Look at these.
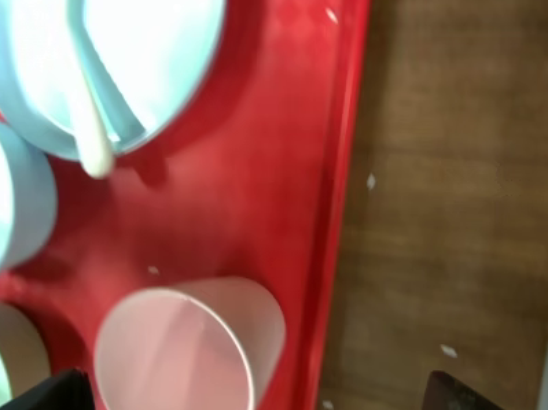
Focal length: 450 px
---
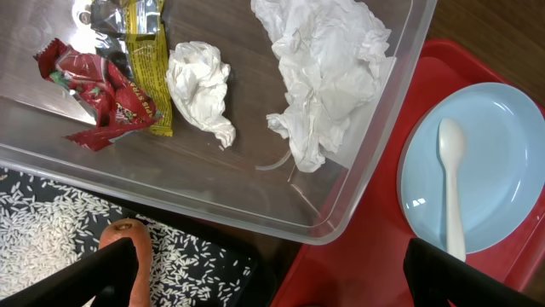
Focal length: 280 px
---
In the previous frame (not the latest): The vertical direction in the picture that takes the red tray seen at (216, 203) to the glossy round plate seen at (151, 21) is up.
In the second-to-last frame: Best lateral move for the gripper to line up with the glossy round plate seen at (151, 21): left.
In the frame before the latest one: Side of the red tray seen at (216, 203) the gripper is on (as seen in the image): right
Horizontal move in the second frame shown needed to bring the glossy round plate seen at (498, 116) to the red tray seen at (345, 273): left.
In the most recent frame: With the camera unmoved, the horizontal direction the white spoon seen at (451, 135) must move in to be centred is left.
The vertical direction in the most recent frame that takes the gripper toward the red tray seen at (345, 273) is down.
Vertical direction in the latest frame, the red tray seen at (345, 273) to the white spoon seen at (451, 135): up.
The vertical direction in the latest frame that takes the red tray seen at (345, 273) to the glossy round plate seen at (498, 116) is up.
